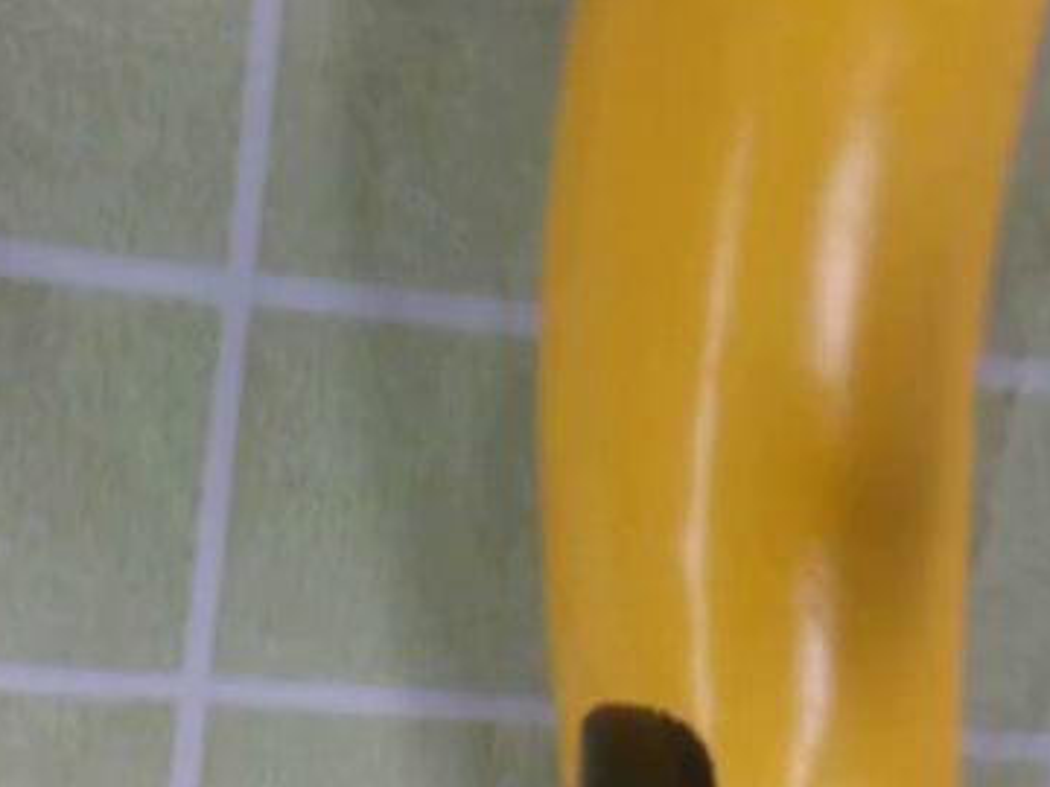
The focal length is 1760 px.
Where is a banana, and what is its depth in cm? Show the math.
Location: (800, 348)
Edges: (542, 371), (968, 440)
Size in pixels = √((968 − 542)² + (440 − 371)²) = 432 px
Actual size ≈ 3.8 cm
Distance from the camera = focal length × actual size ÷ size in pixels = 1760 × 3.8 ÷ 432 = 15.5 cm
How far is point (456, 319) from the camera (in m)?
0.18
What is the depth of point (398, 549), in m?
0.18
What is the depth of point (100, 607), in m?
0.18
